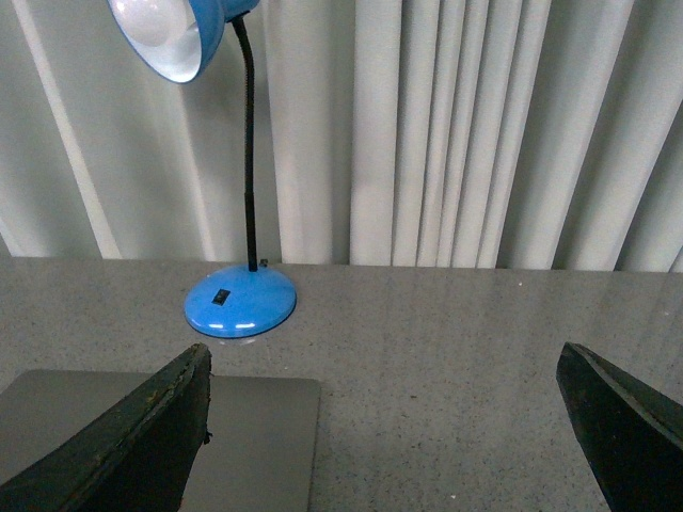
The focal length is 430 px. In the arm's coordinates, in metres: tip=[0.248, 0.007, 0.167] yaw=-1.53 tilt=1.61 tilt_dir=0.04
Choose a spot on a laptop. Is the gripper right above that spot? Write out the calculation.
Laptop: at (252, 436)
Spot straight below the gripper: below the image
Gap right in the image ≈ -0.093 m
Gap up in the image ≈ 0.176 m
Image right, in the arm's axes = (cos(yaw), sin(yaw)) = (cos(-1.53), sin(-1.53)) = (0.041, -0.999)
Image up, in the arm's axes = (-sin(yaw), cos(yaw)) = (0.999, 0.041)
Move = gap right × image right + gap up × image up = -0.093 × (0.041, -0.999) + 0.176 × (0.999, 0.041) = (0.172, 0.100) m
Target = tip + move = (0.248, 0.007) + (0.172, 0.100) = (0.420, 0.107) m
Length of the move = √(0.172² + 0.100²) = 0.199 m
Lined up (within 0.02 m)? 0.199 ≥ 0.02, so no
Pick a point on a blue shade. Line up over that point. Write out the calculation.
Blue shade: at (171, 32)
Spot straight below the gripper: below the image
Gap right in the image ≈ -0.151 m
Gap up in the image ≈ 0.322 m
Image right, in the arm's axes = (cos(yaw), sin(yaw)) = (cos(-1.53), sin(-1.53)) = (0.041, -0.999)
Image up, in the arm's axes = (-sin(yaw), cos(yaw)) = (0.999, 0.041)
Move = gap right × image right + gap up × image up = -0.151 × (0.041, -0.999) + 0.322 × (0.999, 0.041) = (0.315, 0.164) m
Target = tip + move = (0.248, 0.007) + (0.315, 0.164) = (0.563, 0.171) m
Length of the move = √(0.315² + 0.164²) = 0.355 m
Lined up to begin with (within 0.02 m)? 0.355 ≥ 0.02, so no
